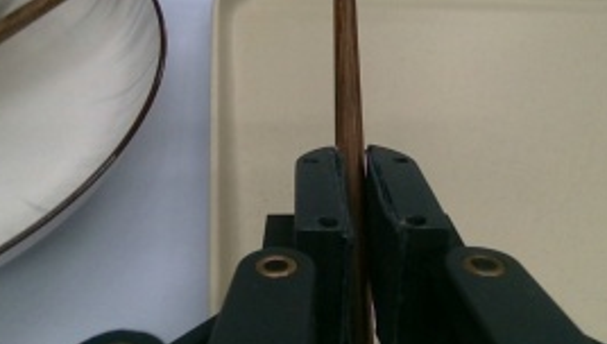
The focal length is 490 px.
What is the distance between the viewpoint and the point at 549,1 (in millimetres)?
251

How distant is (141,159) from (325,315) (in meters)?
0.111

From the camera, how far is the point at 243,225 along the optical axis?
154 millimetres

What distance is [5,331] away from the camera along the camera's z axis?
0.130 m

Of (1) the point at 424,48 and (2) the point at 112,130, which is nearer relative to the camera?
(2) the point at 112,130

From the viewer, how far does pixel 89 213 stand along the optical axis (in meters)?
0.153

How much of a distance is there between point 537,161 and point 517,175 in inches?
0.49

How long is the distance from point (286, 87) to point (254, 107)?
1.7cm

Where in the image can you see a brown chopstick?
(343, 26)

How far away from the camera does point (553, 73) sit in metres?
0.218

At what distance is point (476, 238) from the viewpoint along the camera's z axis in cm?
16.1

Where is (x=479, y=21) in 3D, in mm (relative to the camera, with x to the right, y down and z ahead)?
(85, -73, 235)

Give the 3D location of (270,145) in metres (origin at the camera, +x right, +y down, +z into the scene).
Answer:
(-0.012, -0.009, 0.175)

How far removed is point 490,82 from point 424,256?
15.4cm

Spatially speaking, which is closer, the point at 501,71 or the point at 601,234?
the point at 601,234

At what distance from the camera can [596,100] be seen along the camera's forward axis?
0.689 feet

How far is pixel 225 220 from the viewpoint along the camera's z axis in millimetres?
151

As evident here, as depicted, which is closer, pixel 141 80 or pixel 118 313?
pixel 118 313
